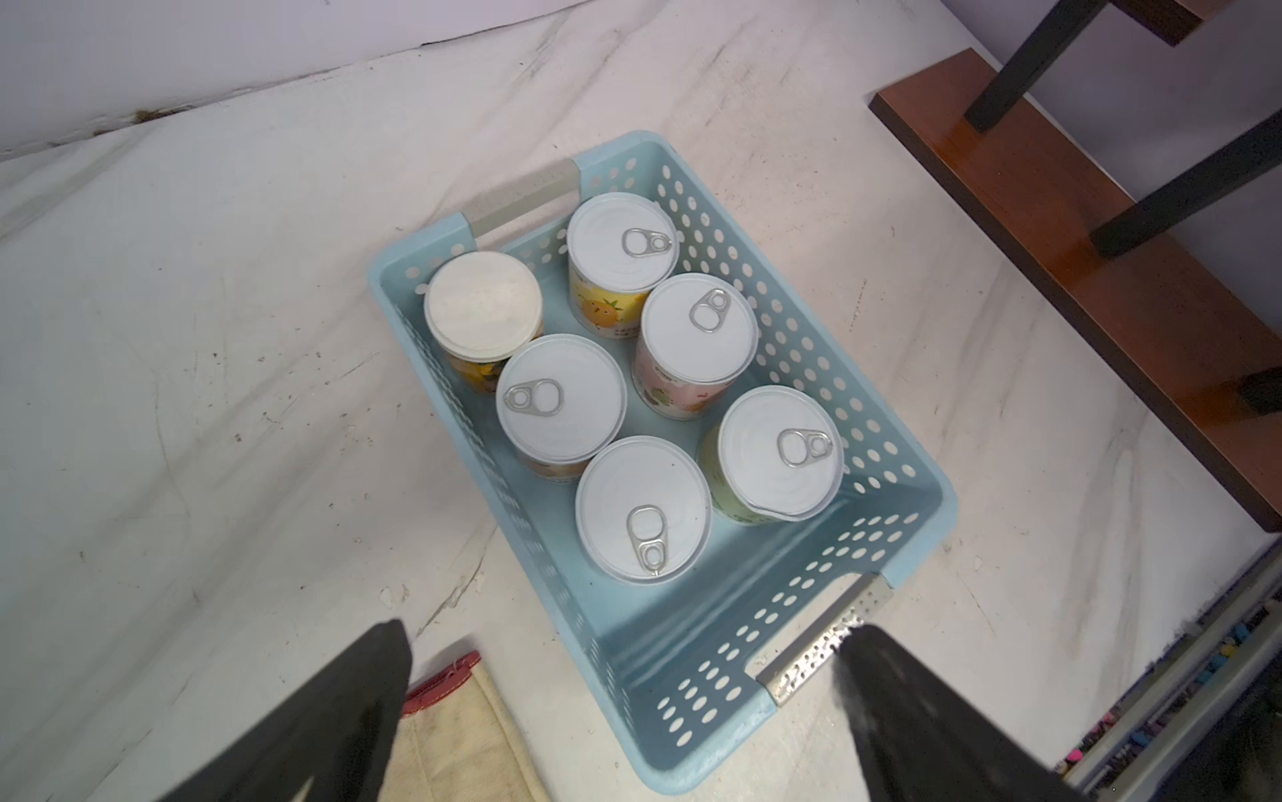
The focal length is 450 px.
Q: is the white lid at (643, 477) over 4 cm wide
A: Yes.
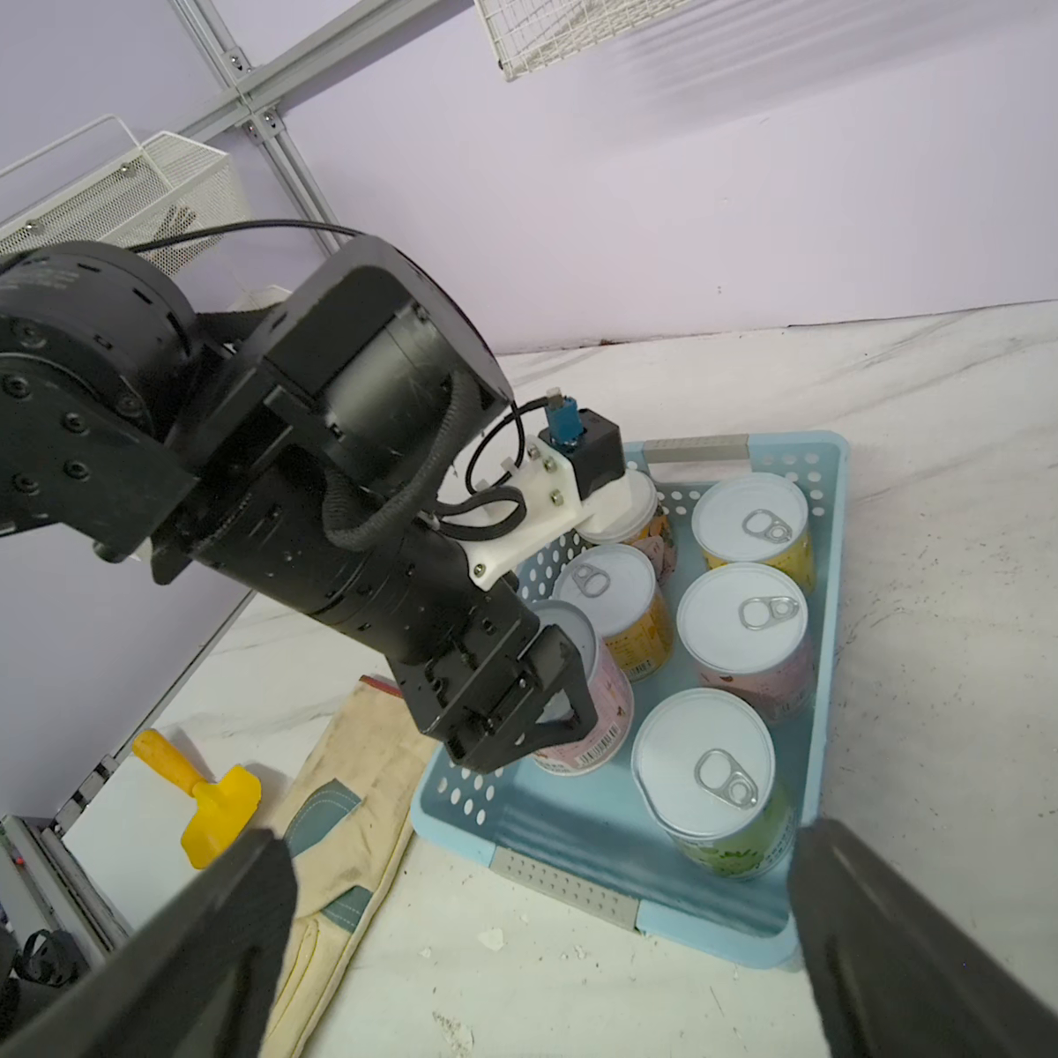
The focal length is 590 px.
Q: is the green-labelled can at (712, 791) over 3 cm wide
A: Yes.
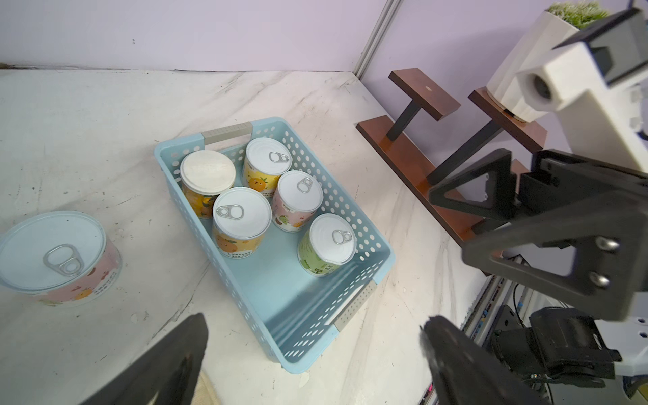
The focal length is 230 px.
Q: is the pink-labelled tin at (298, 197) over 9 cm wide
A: No.
